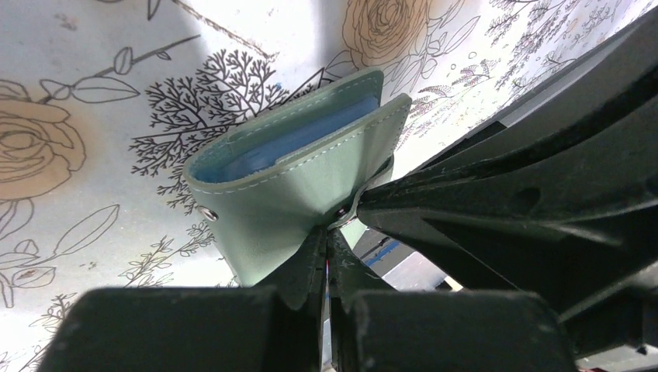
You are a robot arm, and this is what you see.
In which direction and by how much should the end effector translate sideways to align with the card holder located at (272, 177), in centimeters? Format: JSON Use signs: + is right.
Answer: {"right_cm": -1.5}
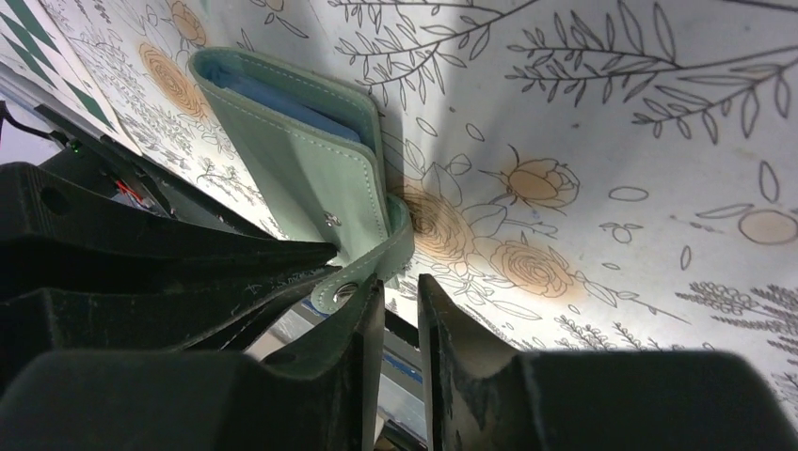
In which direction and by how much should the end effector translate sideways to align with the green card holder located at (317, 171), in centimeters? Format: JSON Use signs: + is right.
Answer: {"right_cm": -2.8}
